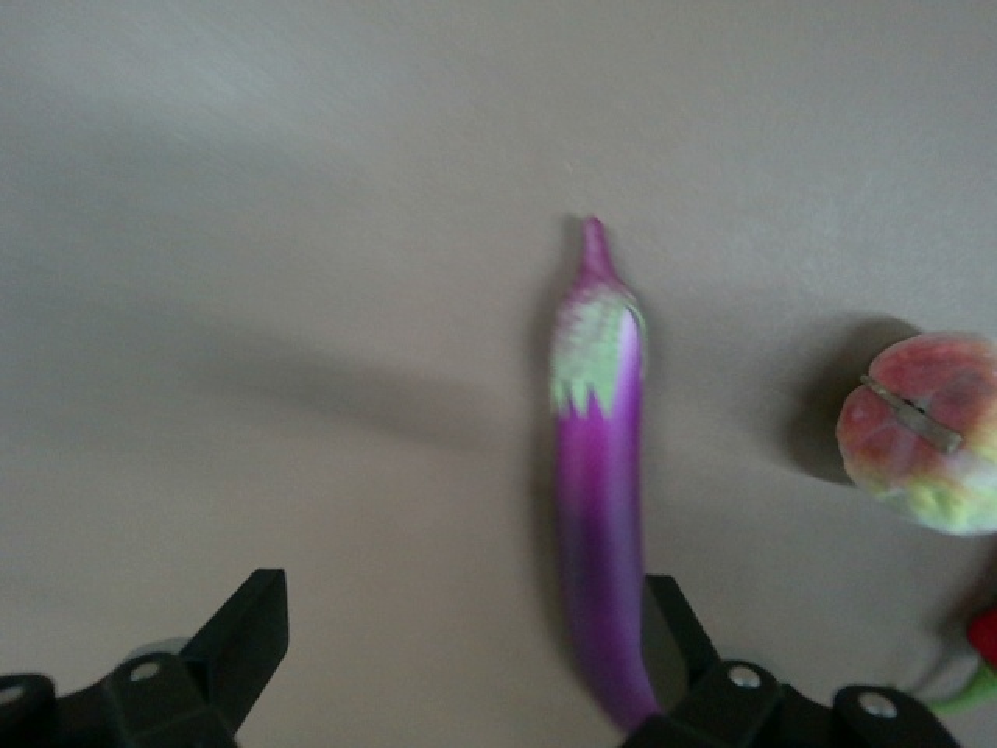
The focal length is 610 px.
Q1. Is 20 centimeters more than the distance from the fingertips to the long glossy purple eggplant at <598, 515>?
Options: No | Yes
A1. Yes

